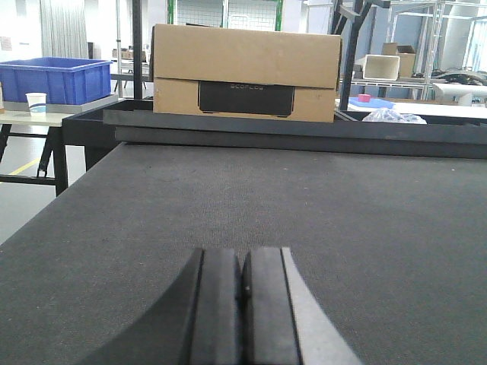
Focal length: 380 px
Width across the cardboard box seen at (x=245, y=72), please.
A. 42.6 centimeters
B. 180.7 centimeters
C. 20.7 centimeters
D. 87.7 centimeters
C
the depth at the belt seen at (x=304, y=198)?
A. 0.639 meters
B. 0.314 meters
A
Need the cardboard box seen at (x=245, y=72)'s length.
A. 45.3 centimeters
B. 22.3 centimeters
A
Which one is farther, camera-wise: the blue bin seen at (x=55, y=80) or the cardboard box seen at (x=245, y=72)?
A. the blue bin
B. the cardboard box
A
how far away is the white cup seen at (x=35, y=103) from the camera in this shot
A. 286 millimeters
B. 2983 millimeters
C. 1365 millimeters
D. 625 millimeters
C
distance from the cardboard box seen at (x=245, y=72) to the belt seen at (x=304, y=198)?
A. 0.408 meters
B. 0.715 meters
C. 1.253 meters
A
